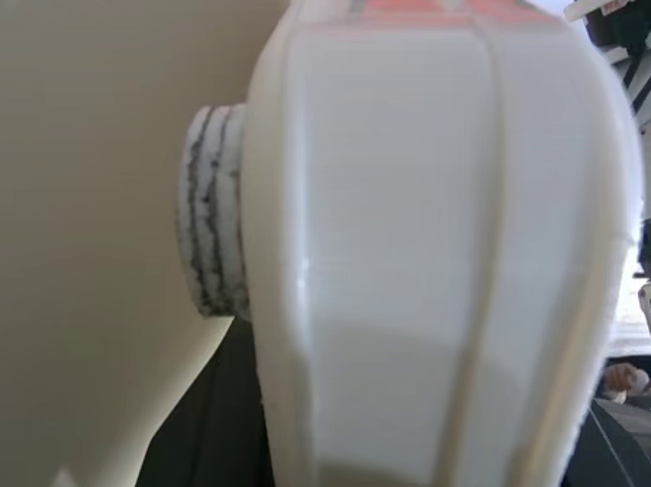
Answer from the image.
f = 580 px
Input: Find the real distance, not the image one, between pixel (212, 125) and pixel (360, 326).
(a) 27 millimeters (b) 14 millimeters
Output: a
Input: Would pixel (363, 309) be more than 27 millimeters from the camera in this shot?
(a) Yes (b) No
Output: a
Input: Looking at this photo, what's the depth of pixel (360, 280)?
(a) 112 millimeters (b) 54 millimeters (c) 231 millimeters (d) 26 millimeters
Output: b
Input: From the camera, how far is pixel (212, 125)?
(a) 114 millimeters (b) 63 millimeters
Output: b
